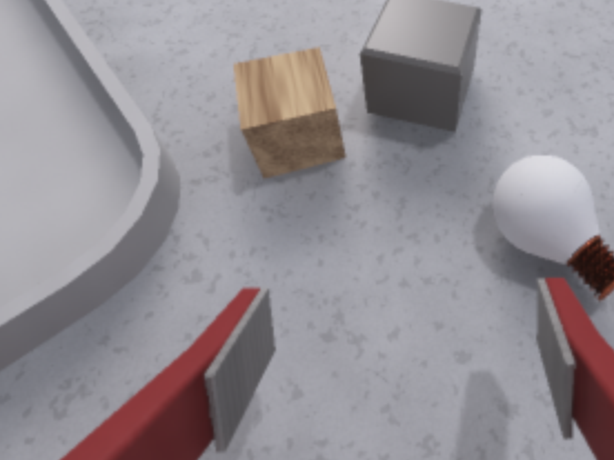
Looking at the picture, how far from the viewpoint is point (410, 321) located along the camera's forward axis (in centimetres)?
13.6

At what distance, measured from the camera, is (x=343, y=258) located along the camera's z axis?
0.15 m

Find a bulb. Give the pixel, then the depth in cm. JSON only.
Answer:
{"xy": [557, 221], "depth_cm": 11.4}

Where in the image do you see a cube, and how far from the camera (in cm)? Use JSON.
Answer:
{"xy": [288, 112], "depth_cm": 14.1}

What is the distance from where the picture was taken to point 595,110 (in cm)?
15.0

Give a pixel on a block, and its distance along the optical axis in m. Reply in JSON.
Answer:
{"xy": [421, 61], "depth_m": 0.134}

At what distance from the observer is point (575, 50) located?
16.3 centimetres

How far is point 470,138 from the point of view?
0.15 metres

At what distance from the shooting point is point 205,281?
153 mm
